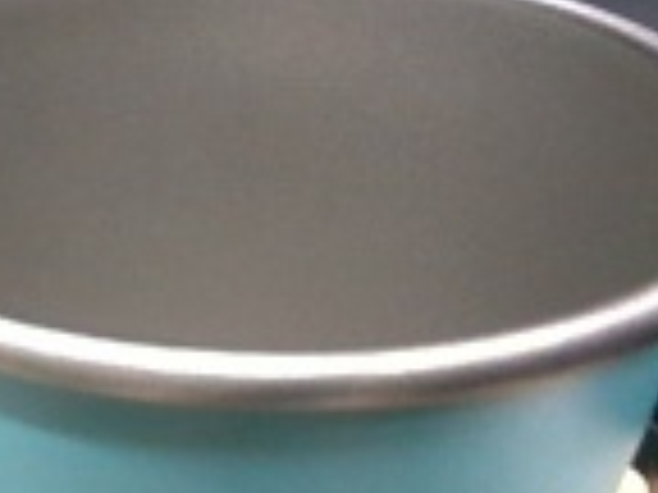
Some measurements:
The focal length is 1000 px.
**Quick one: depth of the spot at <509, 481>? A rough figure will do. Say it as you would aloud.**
six centimetres

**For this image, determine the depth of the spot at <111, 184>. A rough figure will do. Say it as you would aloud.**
twelve centimetres

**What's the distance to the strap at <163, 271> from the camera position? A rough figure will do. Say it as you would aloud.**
not in frame

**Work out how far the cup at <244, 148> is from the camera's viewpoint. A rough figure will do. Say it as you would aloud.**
twelve centimetres

